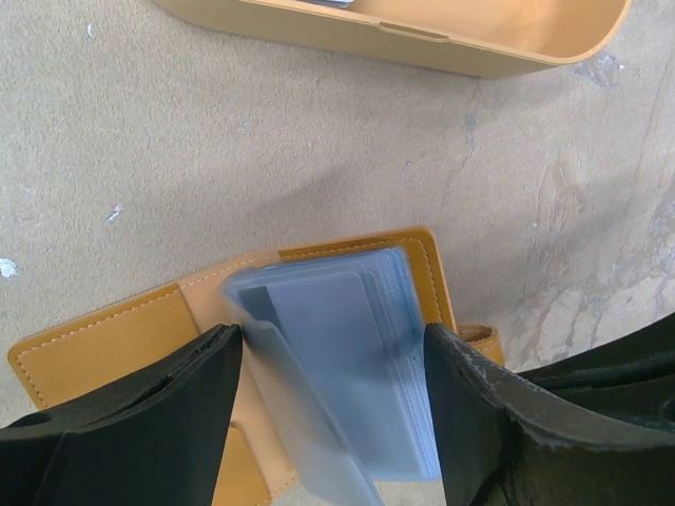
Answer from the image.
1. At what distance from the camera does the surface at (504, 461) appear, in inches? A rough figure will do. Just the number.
3
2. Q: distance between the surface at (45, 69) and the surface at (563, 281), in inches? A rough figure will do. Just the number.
10
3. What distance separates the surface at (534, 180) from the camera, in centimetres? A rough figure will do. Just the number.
22
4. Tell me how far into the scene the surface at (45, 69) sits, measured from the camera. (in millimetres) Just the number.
145
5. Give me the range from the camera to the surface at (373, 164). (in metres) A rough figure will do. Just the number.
0.19
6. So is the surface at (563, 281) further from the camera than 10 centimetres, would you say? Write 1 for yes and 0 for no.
1
